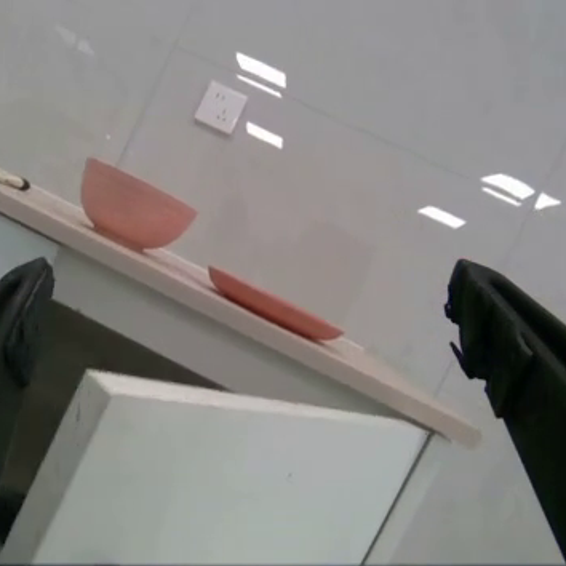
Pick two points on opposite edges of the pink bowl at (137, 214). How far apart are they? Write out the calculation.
Real size ≈ 12.2 cm
Opposite edges: (82, 188), (179, 234)
Size in pixels = √((179 − 82)² + (234 − 188)²) = 107 px
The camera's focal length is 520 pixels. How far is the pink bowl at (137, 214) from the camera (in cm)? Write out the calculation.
Distance from the camera = focal length × real size ÷ size in pixels = 520 × 12.2 ÷ 107 = 59.3 cm
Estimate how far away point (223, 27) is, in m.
1.078
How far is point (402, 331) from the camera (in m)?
1.043
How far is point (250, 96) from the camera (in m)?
1.073
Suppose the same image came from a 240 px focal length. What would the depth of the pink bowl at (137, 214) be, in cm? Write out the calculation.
Distance from the camera = focal length × real size ÷ size in pixels = 240 × 12.2 ÷ 107 = 27.4 cm
